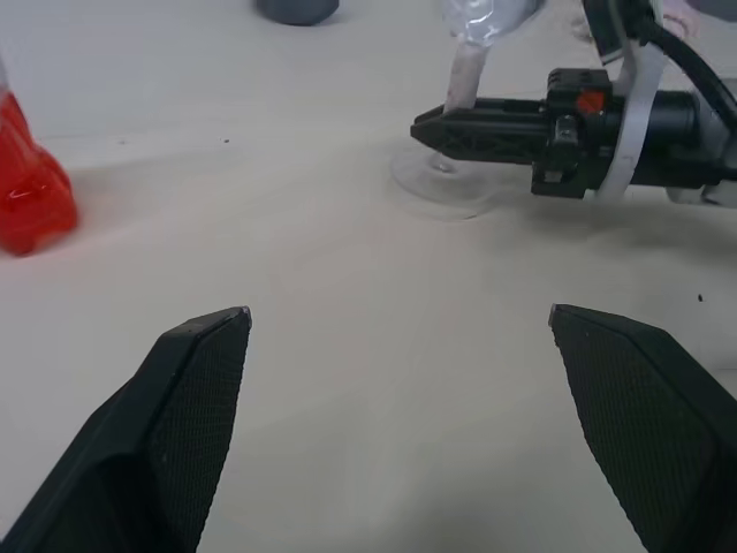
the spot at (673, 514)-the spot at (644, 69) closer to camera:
spot at (673, 514)
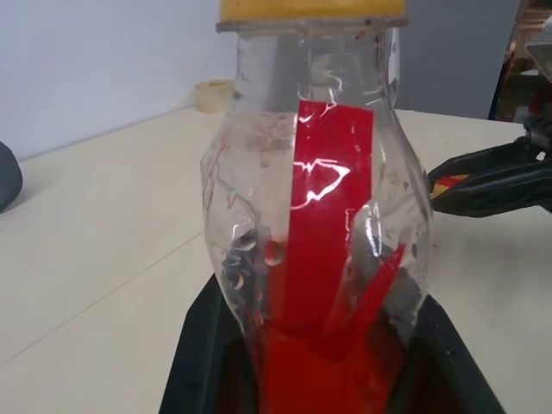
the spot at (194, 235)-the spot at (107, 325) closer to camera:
spot at (107, 325)
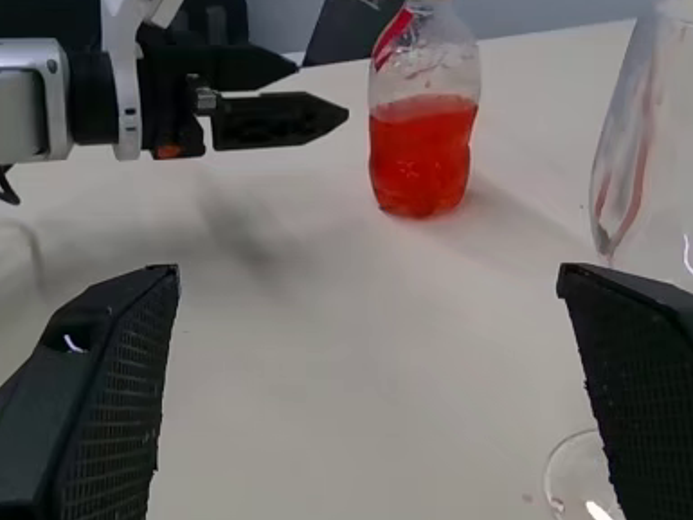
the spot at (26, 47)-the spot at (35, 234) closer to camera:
spot at (26, 47)
